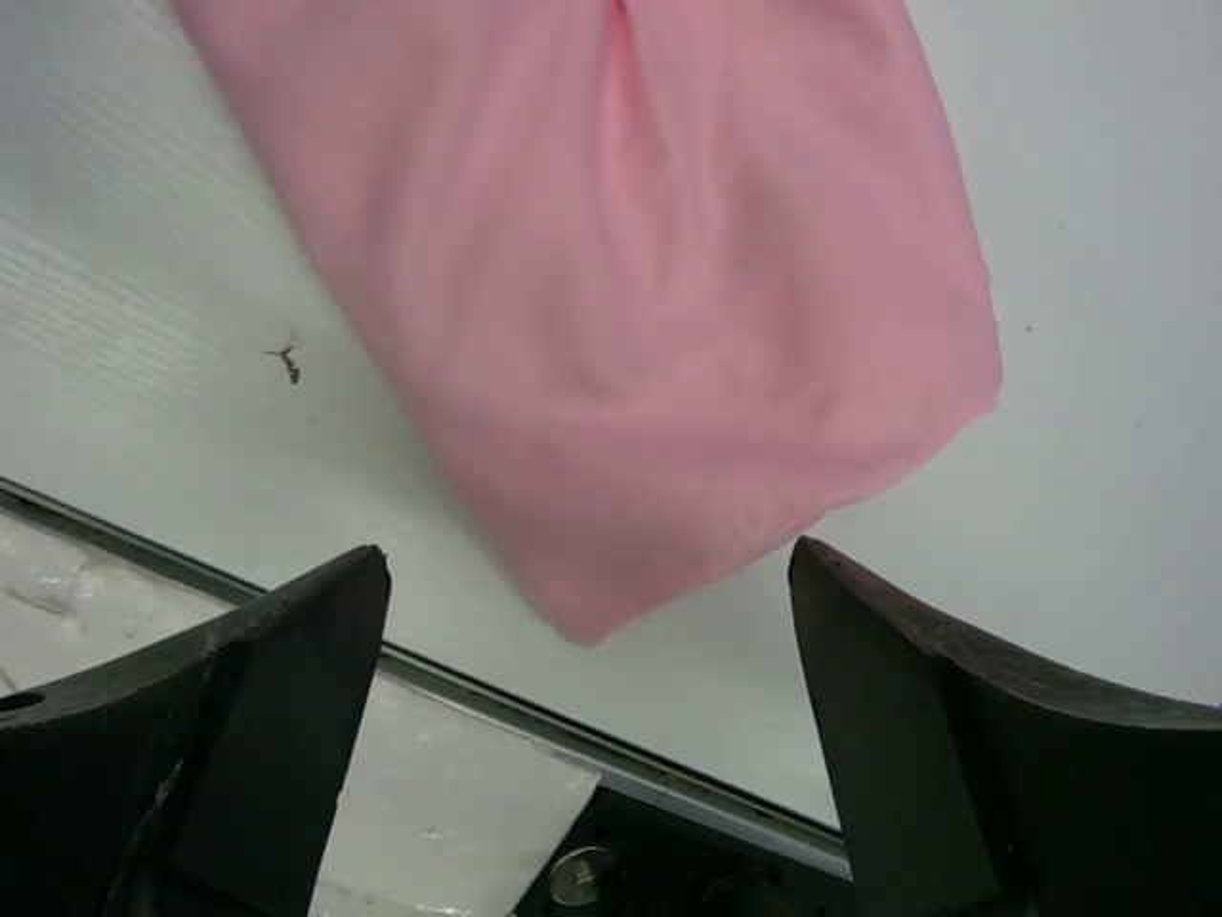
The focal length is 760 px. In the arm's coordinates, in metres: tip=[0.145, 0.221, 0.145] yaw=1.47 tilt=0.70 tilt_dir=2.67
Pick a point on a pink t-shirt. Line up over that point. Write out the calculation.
Pink t-shirt: pixel (631, 287)
Where the gripper would land: (497, 443)
Error right in the picture ≈ 0.048 m
Error up in the picture ≈ 0.052 m
Picture right, in the arm's axes = (cos(yaw), sin(yaw)) = (cos(1.47), sin(1.47)) = (0.101, 0.995)
Picture up, in the arm's axes = (-sin(yaw), cos(yaw)) = (-0.995, 0.101)
Move = error right × picture right + error up × picture up = 0.048 × (0.101, 0.995) + 0.052 × (-0.995, 0.101) = (-0.047, 0.053) m
Goal = tip + move = (0.145, 0.221) + (-0.047, 0.053) = (0.098, 0.274) m
Distance to move = √((-0.047)² + 0.053²) = 0.071 m
Lined up before the move (within 0.02 m)? 0.071 ≥ 0.02, so no
